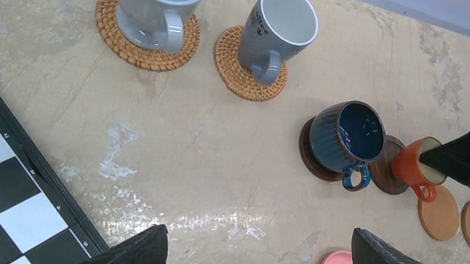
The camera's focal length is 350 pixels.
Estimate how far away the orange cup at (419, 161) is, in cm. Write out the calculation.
Physical size ≈ 6.6 cm
Endpoints: (405, 148), (442, 182)
Size in pixels = √((442 - 405)² + (182 - 148)²) = 50 px
Depth = focal length × physical size / size in pixels = 350 × 6.6 / 50 = 46.2 cm
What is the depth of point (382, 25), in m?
0.58
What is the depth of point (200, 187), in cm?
37.0
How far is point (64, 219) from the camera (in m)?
0.28
